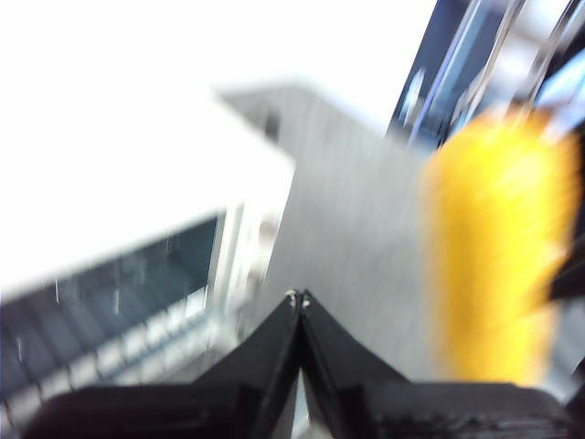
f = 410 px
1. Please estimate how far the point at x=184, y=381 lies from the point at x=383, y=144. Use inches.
27.1 in.
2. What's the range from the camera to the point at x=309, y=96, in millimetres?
1037 mm.
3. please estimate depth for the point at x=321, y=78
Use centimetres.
121.8 cm.
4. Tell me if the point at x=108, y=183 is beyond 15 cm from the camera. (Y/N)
Y.
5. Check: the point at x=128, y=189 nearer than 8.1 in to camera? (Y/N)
N.
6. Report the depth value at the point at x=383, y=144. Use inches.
37.4 in.
